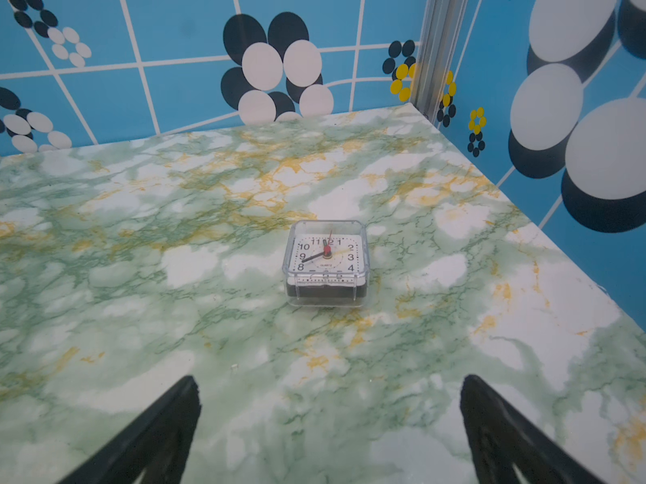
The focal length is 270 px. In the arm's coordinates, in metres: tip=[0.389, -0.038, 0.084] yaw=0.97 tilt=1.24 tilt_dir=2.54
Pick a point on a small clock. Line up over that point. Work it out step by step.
Small clock: pixel (327, 249)
Going straight down, the gripper lands at: (319, 435)
Gap right in the picture ≈ 0.006 m
Gap up in the picture ≈ 0.100 m
Picture right, in the arm's axes = (cos(yaw), sin(yaw)) = (cos(0.97), sin(0.97)) = (0.565, 0.825)
Picture up, in the arm's axes = (-sin(yaw), cos(yaw)) = (-0.825, 0.565)
Move = gap right × picture right + gap up × picture up = 0.006 × (0.565, 0.825) + 0.100 × (-0.825, 0.565) = (-0.079, 0.061) m
Target = tip + move = (0.389, -0.038) + (-0.079, 0.061) = (0.310, 0.023) m
Length of the move = √((-0.079)² + 0.061²) = 0.100 m
Lined up already (within 0.02 m)? 0.100 ≥ 0.02, so no
